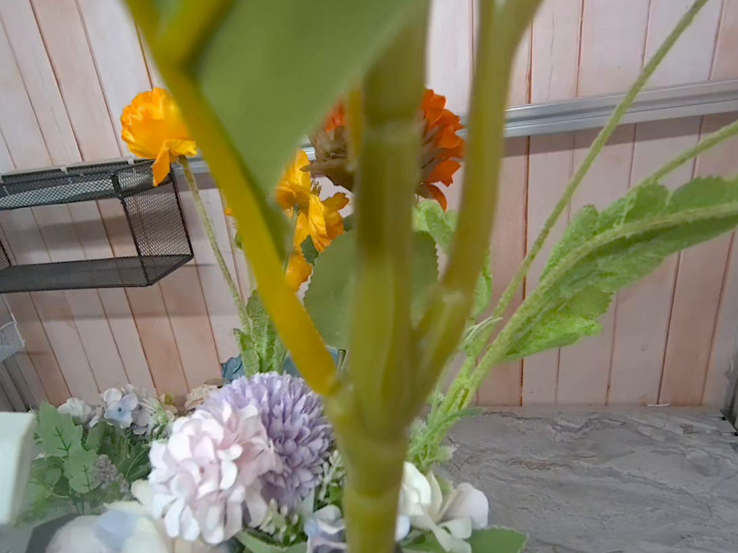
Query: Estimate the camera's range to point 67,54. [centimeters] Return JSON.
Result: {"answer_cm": 62.8}
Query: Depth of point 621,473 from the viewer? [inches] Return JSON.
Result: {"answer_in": 20.7}
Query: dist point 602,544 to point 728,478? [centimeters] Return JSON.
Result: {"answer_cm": 18.3}
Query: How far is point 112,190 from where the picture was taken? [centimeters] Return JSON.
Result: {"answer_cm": 52.3}
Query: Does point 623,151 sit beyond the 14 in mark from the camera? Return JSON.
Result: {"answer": true}
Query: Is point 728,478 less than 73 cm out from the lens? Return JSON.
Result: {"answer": true}
